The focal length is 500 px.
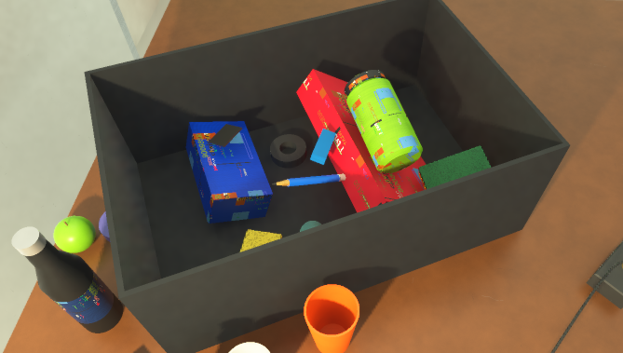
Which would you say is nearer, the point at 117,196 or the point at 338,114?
the point at 117,196

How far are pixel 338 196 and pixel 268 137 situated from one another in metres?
0.199

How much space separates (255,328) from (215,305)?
0.402 feet

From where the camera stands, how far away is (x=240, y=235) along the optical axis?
848 mm

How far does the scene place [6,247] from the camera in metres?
1.077

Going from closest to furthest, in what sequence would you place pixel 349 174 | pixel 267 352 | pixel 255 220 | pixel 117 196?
pixel 267 352 → pixel 117 196 → pixel 349 174 → pixel 255 220

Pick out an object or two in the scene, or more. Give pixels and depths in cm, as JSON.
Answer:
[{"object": "block", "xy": [323, 146], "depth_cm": 76.3}, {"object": "tile", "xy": [224, 135], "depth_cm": 85.5}, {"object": "cup", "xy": [331, 318], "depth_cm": 73.0}]

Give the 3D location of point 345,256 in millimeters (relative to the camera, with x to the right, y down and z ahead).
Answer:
(46, 109, 669)

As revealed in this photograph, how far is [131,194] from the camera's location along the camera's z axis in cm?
79.8

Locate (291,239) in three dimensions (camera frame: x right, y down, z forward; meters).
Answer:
(-0.023, 0.075, 0.587)

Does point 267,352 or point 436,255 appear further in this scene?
point 436,255

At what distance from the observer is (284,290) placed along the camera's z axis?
0.680 m

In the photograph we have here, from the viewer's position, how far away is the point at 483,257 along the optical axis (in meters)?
0.802

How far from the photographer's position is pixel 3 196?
1.063 m

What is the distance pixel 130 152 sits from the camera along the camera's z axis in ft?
3.049

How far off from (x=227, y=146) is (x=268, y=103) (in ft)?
0.445

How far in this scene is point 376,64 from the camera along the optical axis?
975 mm

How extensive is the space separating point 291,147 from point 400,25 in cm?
30.7
